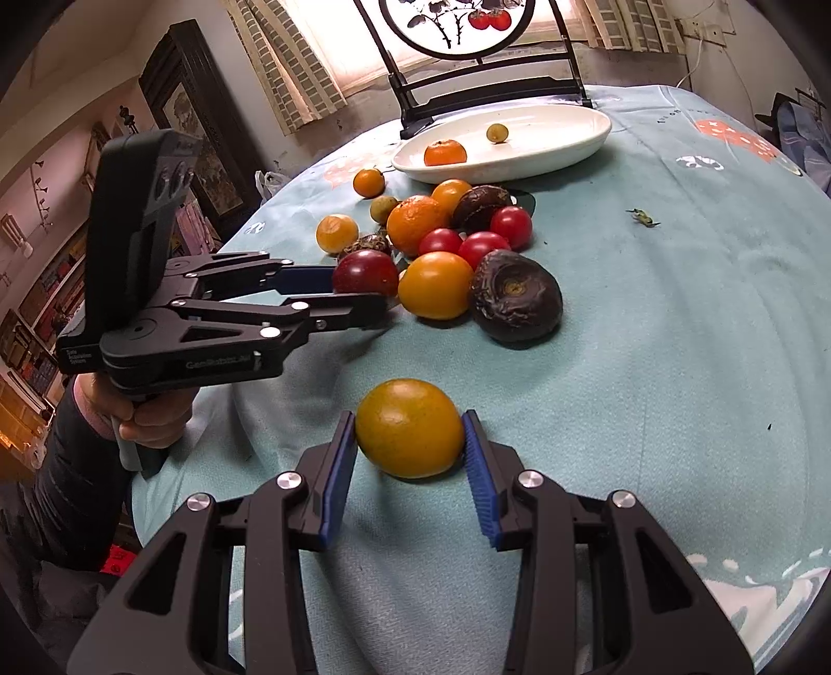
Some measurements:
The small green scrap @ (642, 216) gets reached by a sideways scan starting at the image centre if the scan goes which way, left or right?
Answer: right
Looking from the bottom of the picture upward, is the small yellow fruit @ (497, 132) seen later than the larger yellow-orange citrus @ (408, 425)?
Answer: yes
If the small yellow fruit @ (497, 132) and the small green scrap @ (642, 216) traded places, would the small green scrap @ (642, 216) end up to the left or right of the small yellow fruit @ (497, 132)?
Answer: left
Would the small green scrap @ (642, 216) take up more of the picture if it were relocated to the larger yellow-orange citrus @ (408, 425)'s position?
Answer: yes
